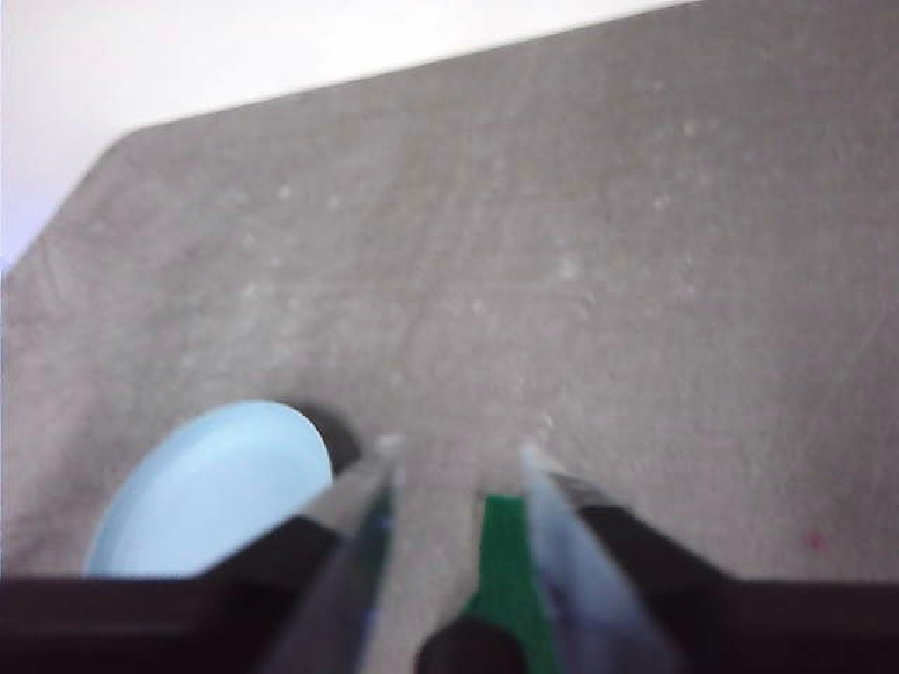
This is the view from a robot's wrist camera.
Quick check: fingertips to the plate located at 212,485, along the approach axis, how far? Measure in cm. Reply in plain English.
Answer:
The gripper's remaining advance to be level with the plate located at 212,485 is 29.3 cm.
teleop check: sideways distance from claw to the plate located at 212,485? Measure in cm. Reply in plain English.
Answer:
The horizontal offset in the image from the tool tip to the plate located at 212,485 is 18.7 cm to the left.
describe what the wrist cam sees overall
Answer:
The view looks down on a grey-brown cloth surface with a bright white area beyond its edge at the top left. A pale blue, rounded dish-like item sits at the lower left, partly hidden by the gripper. Two blurry gripper fingers come in from the bottom, with a green object and a dark rounded shape between them.
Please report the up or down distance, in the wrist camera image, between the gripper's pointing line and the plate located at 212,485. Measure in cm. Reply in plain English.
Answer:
From the hand camera's perspective, the plate located at 212,485 is offset from the gripper centerline by 20.8 cm down.
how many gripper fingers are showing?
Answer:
two
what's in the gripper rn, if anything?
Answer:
Can't tell for sure; a green object is between or just below the fingers
